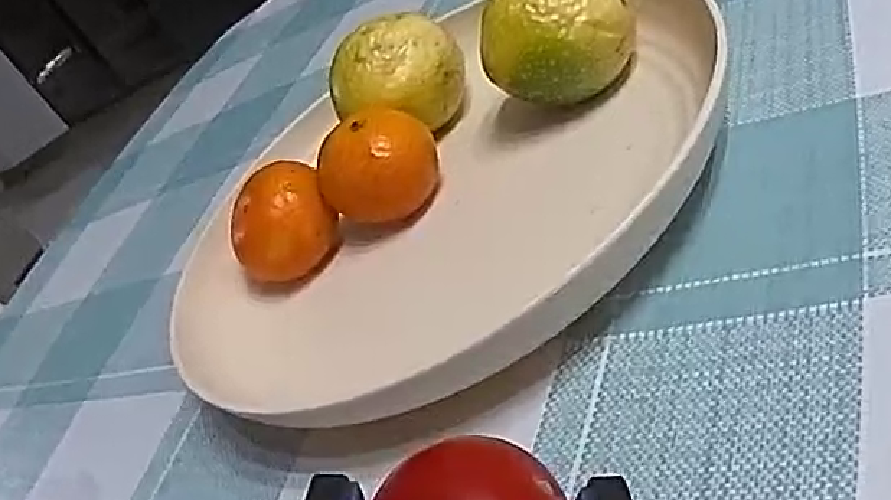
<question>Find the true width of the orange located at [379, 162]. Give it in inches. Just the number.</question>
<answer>1.6</answer>
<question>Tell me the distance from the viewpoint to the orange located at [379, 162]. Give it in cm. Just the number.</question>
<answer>28.1</answer>
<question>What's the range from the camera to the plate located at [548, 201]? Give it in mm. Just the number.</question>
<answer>264</answer>
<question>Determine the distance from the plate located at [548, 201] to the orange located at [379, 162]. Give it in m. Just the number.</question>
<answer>0.057</answer>
